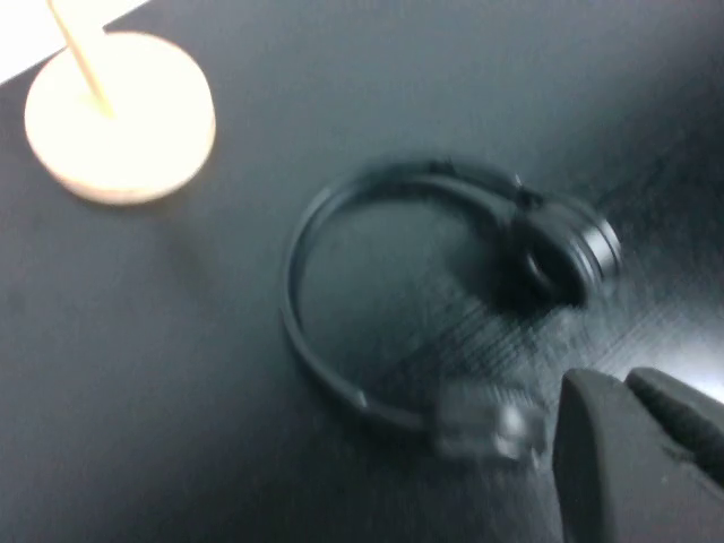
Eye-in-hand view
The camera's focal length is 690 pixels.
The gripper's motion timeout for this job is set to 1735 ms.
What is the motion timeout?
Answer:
The motion timeout is 1735 ms.
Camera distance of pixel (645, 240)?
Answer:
0.400 meters.
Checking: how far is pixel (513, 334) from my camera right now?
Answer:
0.378 meters.
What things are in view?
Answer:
A dark headset, a pale round disc with a thin rod, a white patch in a corner, and gripper fingers are visible on a dark surface.
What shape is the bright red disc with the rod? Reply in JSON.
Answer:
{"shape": "round", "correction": "The disc is pale cream, not bright red."}
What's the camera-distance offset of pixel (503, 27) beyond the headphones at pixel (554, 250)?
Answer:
0.114 meters.
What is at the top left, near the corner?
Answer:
It is a pale, round, wood-like disc with a thin rod rising from it.
